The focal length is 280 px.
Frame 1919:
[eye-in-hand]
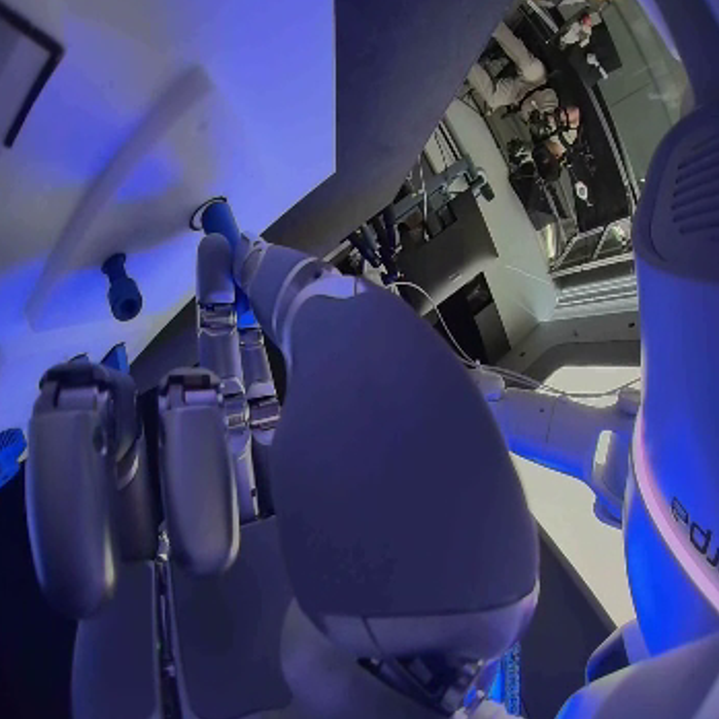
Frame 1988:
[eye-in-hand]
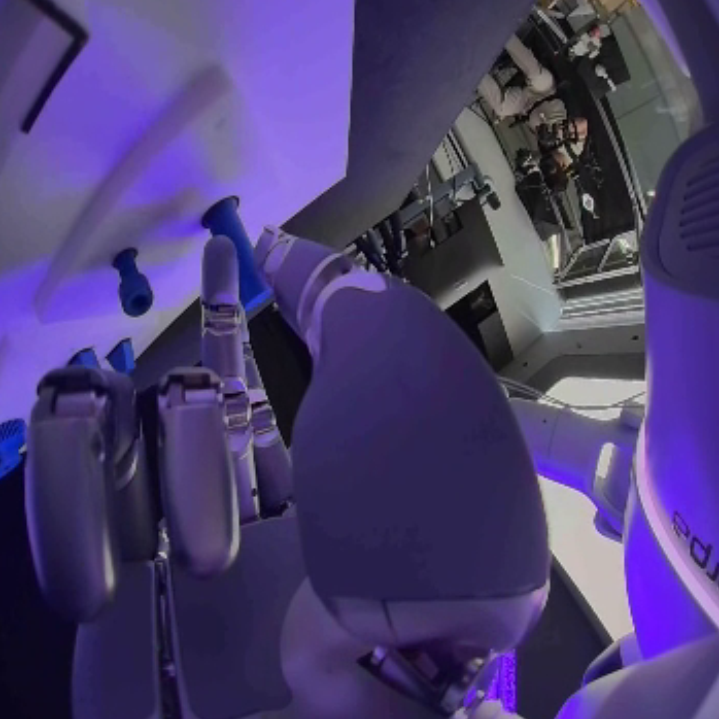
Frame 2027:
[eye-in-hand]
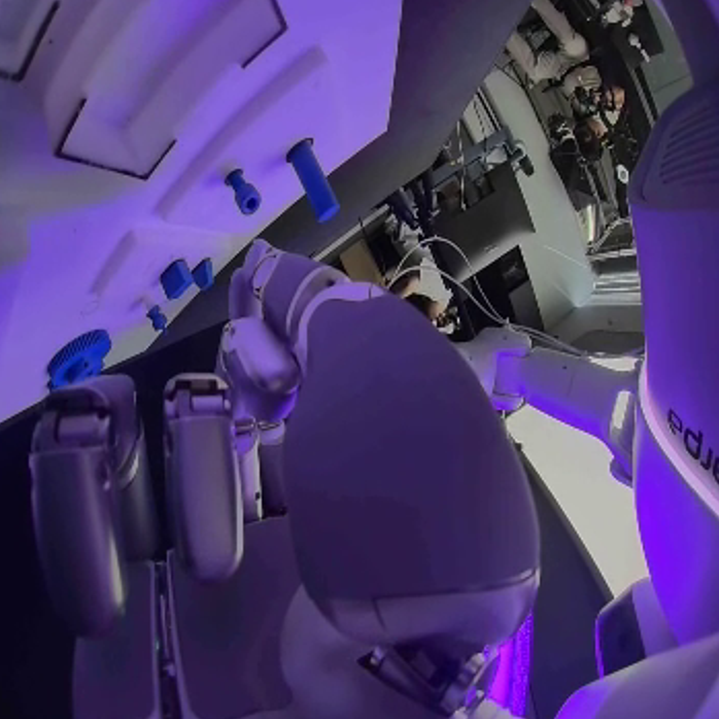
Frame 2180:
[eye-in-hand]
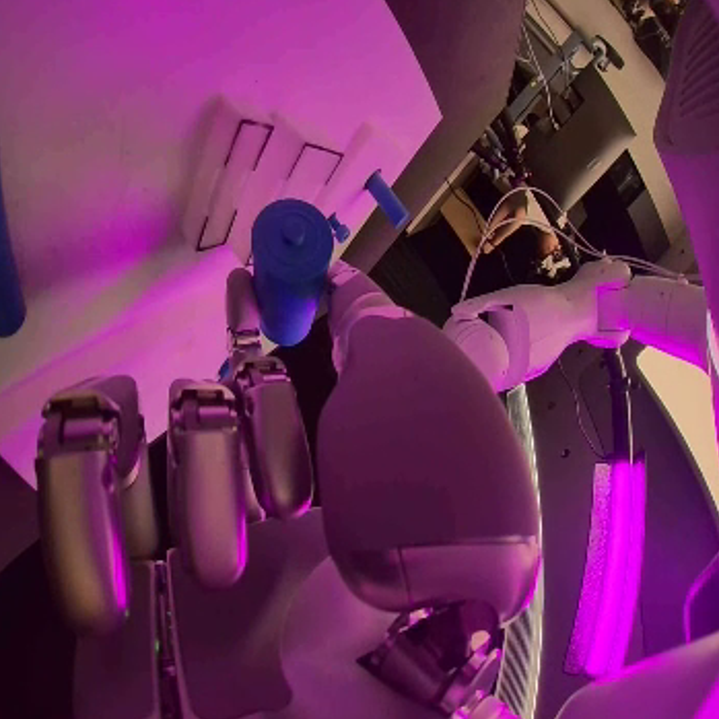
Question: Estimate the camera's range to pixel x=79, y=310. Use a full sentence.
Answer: The photo places pixel x=79, y=310 at a depth of 75 millimetres.

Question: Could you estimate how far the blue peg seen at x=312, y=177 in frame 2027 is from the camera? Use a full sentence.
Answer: The depth of the blue peg seen at x=312, y=177 in frame 2027 is 163 millimetres.

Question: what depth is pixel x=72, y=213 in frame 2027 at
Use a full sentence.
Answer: The depth of pixel x=72, y=213 in frame 2027 is 68 millimetres.

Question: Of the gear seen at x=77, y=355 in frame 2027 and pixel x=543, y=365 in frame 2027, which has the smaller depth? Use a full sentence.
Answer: Of the gear seen at x=77, y=355 in frame 2027 and pixel x=543, y=365 in frame 2027, the camera is closer to the gear seen at x=77, y=355 in frame 2027.

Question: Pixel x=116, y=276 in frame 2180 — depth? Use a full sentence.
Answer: From where the picture was taken, pixel x=116, y=276 in frame 2180 is about 84 millimetres away.

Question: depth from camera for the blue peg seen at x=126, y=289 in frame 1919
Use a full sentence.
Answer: The blue peg seen at x=126, y=289 in frame 1919 lies at roughly 79 millimetres from the camera.

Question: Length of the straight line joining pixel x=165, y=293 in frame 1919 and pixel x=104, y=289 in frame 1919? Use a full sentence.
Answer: The vector from pixel x=165, y=293 in frame 1919 to pixel x=104, y=289 in frame 1919 has a length of 66 millimetres.

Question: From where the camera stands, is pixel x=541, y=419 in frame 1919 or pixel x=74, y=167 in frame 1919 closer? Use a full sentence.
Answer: Between pixel x=541, y=419 in frame 1919 and pixel x=74, y=167 in frame 1919, the one closer to the camera is pixel x=74, y=167 in frame 1919.

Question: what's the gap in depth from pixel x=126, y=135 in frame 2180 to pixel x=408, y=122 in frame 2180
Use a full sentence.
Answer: The range offset of pixel x=408, y=122 in frame 2180 beyond pixel x=126, y=135 in frame 2180 is 156 millimetres.

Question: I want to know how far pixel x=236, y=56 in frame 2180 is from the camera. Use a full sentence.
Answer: Pixel x=236, y=56 in frame 2180 has a depth from the camera of 64 millimetres.

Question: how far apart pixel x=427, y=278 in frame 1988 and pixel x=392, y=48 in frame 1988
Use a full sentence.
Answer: The distance from pixel x=427, y=278 in frame 1988 to pixel x=392, y=48 in frame 1988 is 1379 millimetres.

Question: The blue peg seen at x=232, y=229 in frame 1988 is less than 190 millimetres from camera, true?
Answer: Yes.

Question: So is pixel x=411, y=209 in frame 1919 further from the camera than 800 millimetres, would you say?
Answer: Yes.

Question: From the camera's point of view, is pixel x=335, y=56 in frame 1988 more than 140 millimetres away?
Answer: No.

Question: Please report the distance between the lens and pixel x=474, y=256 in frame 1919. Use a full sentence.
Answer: As far as I can tell, pixel x=474, y=256 in frame 1919 is 1403 millimetres from the camera.

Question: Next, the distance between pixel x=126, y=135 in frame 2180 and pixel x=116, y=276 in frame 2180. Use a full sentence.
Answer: The real-world distance between pixel x=126, y=135 in frame 2180 and pixel x=116, y=276 in frame 2180 is approximately 54 millimetres.

